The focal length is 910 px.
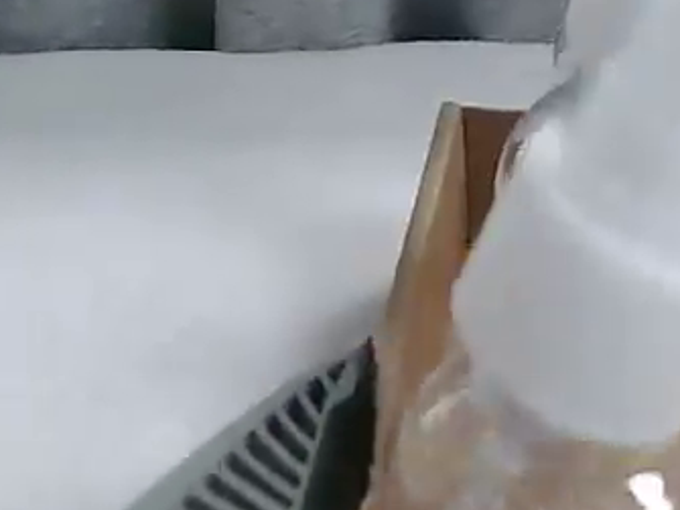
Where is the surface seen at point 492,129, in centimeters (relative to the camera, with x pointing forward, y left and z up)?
(23.1, -3.9, 3.2)

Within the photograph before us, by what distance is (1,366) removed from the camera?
240 millimetres

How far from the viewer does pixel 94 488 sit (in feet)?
0.696

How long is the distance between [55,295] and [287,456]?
169 millimetres

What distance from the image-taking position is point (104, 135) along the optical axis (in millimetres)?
317

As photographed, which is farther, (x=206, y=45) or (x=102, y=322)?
(x=206, y=45)

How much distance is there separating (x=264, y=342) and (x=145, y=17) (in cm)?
17.8

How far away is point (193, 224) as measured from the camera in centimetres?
28.0

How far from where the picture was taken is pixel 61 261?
0.885 ft

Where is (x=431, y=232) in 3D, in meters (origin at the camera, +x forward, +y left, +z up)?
(0.187, -0.019, 0.004)

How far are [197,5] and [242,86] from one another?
0.155 ft

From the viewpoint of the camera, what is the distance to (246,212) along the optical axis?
283 mm

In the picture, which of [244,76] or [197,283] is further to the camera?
[244,76]

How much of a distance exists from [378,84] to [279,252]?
9.7 centimetres

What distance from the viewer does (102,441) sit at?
0.221 metres

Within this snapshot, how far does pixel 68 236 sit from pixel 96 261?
15 mm

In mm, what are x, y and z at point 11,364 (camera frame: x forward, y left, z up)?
(241, 80, -26)

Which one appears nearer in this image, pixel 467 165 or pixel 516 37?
pixel 467 165

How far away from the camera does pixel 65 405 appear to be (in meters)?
0.230

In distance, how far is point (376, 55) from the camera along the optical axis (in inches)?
13.78

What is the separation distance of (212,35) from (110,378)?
0.177 metres
